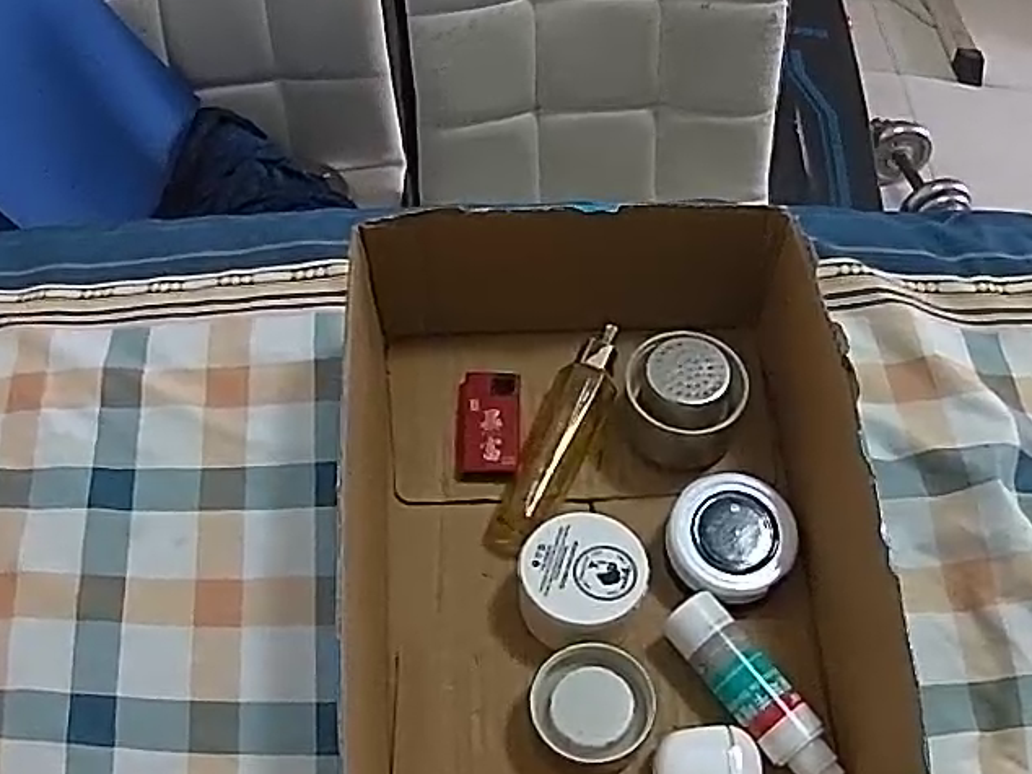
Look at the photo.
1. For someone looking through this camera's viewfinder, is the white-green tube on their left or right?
right
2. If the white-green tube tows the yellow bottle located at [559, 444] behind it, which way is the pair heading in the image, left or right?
right
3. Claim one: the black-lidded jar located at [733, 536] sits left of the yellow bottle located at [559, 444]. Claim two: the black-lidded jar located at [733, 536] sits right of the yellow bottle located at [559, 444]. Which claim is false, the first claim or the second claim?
the first claim
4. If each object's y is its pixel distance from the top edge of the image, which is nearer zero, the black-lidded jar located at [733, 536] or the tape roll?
the tape roll
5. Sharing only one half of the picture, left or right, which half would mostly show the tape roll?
right
